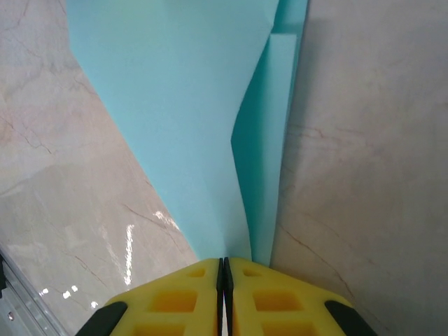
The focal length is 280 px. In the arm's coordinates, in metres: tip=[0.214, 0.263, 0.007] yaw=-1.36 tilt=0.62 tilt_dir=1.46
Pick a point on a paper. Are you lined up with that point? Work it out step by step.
Paper: at (175, 105)
Where the gripper would land, going straight down: (228, 269)
Error right in the image ≈ -0.018 m
Error up in the image ≈ 0.055 m
Image right, in the arm's axes = (cos(yaw), sin(yaw)) = (cos(-1.36), sin(-1.36)) = (0.209, -0.978)
Image up, in the arm's axes = (-sin(yaw), cos(yaw)) = (0.978, 0.209)
Move = error right × image right + error up × image up = -0.018 × (0.209, -0.978) + 0.055 × (0.978, 0.209) = (0.050, 0.029) m
New position = tip + move = (0.214, 0.263) + (0.050, 0.029) = (0.264, 0.292) m
Distance to move = √(0.050² + 0.029²) = 0.058 m
Lined up (within 0.02 m)? 0.058 ≥ 0.02, so no
